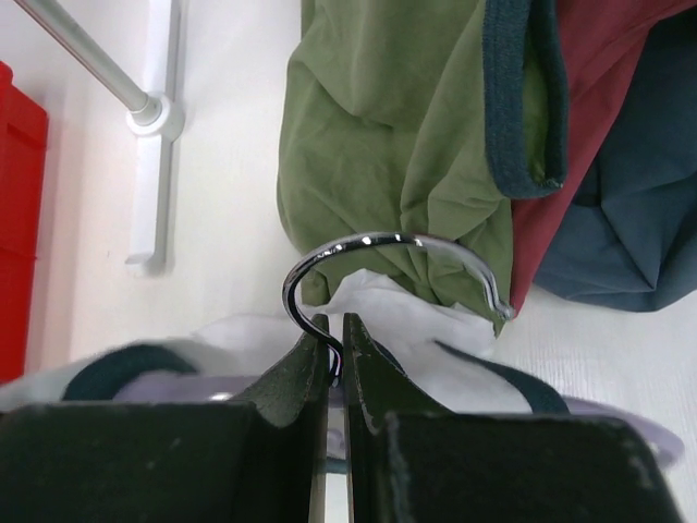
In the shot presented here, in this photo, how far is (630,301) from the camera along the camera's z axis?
32.0 centimetres

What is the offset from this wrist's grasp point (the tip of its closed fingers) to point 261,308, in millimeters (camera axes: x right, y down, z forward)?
(-81, 22, 266)

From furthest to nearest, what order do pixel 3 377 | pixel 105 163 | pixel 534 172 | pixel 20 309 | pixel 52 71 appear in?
1. pixel 52 71
2. pixel 105 163
3. pixel 20 309
4. pixel 3 377
5. pixel 534 172

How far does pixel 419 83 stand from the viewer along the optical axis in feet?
0.858

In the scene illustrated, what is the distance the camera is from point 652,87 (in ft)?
0.792

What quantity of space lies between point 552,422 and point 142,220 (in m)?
0.478

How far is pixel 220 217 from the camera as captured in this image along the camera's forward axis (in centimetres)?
45.2

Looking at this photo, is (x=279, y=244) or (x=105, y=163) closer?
(x=279, y=244)

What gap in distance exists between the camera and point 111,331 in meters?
0.442

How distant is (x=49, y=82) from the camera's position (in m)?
0.558

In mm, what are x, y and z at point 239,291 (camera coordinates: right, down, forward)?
(-109, 26, 425)

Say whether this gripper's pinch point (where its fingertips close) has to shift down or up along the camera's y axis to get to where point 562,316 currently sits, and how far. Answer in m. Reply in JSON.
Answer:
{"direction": "down", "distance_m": 0.023}

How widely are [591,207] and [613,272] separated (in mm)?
51

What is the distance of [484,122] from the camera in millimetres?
189

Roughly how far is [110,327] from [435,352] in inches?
13.41

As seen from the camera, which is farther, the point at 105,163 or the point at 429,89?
the point at 105,163

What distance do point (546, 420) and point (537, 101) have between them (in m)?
0.212

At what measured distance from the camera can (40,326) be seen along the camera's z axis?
461 millimetres

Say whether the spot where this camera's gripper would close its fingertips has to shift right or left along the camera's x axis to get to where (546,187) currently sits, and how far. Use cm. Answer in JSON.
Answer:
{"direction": "right", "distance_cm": 10.1}

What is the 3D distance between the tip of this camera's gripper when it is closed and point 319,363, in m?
0.050

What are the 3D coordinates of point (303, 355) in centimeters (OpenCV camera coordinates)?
(-1.1, 2.2, 10.4)

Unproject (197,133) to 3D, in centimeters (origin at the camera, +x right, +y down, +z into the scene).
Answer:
(-17.3, -15.1, 48.7)

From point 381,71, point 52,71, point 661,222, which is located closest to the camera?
point 381,71

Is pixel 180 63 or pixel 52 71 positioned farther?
pixel 52 71

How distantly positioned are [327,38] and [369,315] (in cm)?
23.5

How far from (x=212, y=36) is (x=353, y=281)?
0.375 m

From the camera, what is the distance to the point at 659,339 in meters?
0.338
